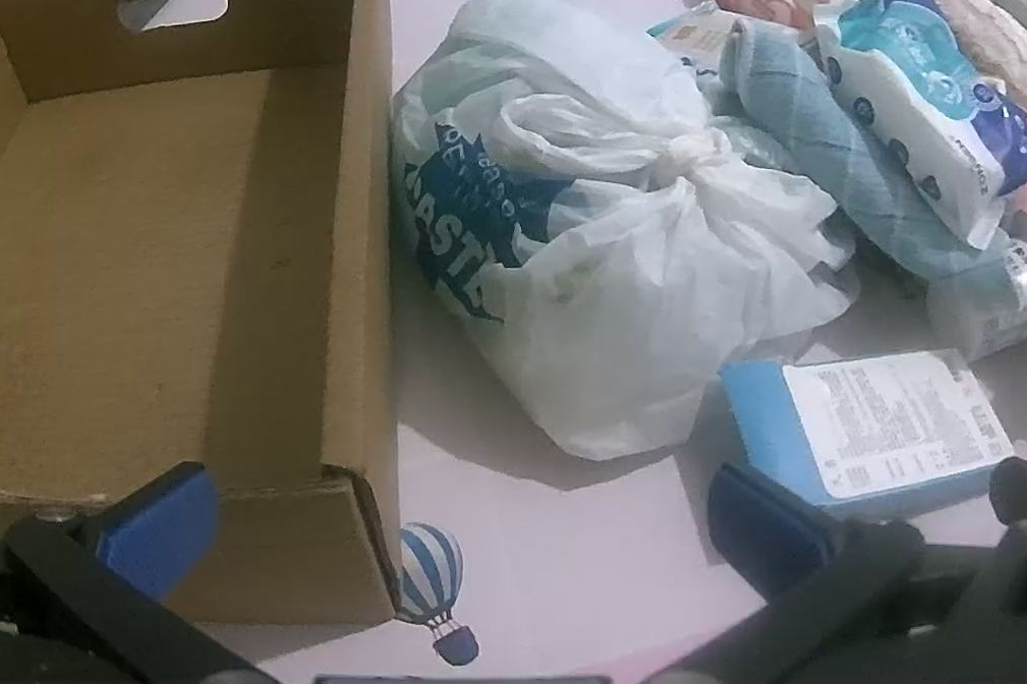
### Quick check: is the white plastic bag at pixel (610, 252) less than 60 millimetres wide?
No

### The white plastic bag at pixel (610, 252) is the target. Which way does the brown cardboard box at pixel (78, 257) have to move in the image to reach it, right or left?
Right

